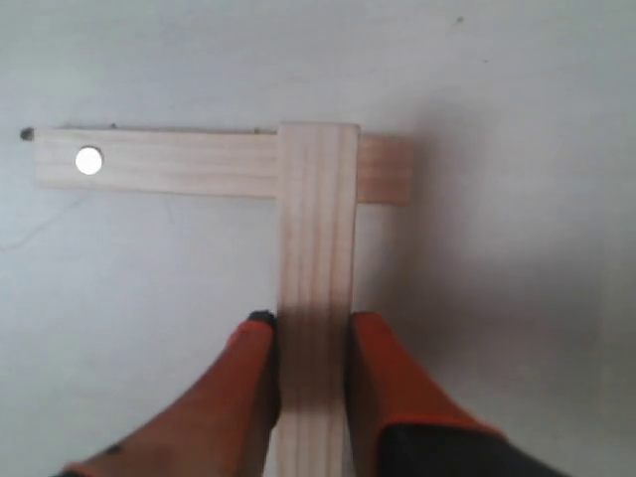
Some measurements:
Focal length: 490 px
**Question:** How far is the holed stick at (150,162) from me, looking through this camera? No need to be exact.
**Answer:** About 136 millimeters.

